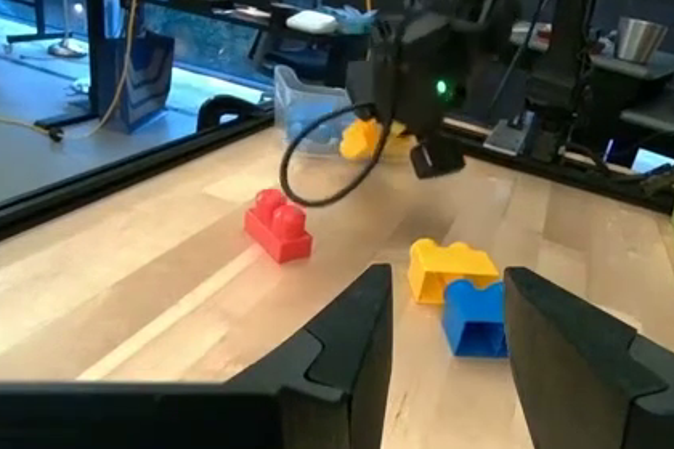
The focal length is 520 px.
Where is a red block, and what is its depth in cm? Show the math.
Position in the image: (275, 218)
Edge pixels: (256, 203), (309, 256)
Size in the image = √((309 − 256)² + (256 − 203)²) = 75 px
Actual size ≈ 6.5 cm
Distance = focal length × actual size ÷ size in the image = 520 × 6.5 ÷ 75 = 45.1 cm
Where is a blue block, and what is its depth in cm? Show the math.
Position in the image: (474, 307)
Edge pixels: (474, 287), (474, 356)
Size in the image = 356 − 287 = 69 px
Actual size ≈ 4.8 cm
Distance = focal length × actual size ÷ size in the image = 520 × 4.8 ÷ 69 = 36.2 cm
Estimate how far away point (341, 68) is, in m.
2.42
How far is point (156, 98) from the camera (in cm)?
296.5
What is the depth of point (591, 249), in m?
0.56
